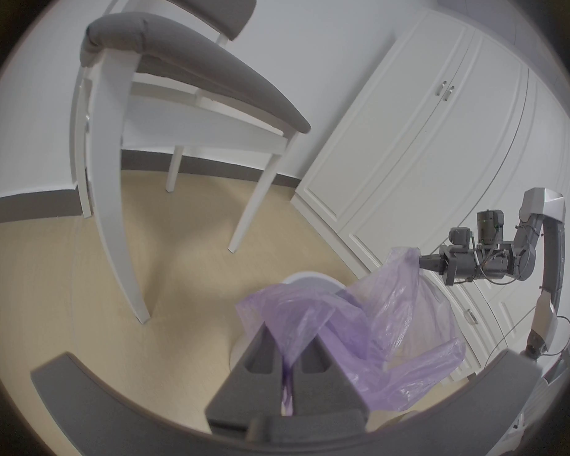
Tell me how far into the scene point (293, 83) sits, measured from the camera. 25.9in.
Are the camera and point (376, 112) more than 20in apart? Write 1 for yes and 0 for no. 1
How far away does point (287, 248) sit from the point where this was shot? 27.6in.
